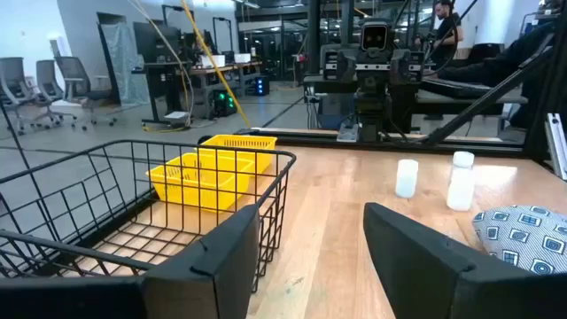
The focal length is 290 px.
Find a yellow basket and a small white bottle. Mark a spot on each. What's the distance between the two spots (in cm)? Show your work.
Yellow basket: at (231, 182), depth ~ 48.2 cm
Small white bottle: at (406, 177), depth ~ 49.9 cm
Difference across the image ~ 30.1 cm
Depth difference = 49.9 - 48.2 = 1.7 cm
Total distance = sqrt(difference across the image**2 + depth difference**2) = sqrt(30.1**2 + 1.7**2) = 30.1 cm
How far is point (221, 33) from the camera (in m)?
4.96
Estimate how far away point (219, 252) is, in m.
0.07
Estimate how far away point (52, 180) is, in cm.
243.0
